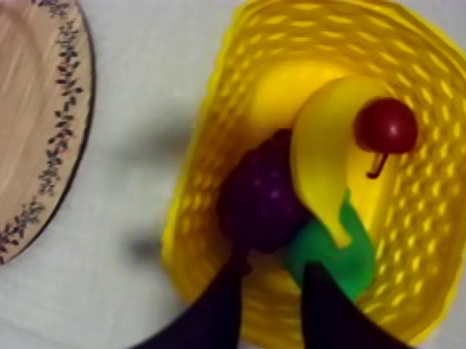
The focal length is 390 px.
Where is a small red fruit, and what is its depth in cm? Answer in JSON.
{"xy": [386, 125], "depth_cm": 27.4}
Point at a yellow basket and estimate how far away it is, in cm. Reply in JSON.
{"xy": [460, 120], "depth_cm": 25.7}
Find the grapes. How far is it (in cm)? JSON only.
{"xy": [259, 200], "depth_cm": 25.1}
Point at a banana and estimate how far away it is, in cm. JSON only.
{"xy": [326, 150], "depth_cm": 24.1}
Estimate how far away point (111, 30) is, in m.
0.28
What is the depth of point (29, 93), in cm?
26.4
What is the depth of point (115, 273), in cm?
28.2
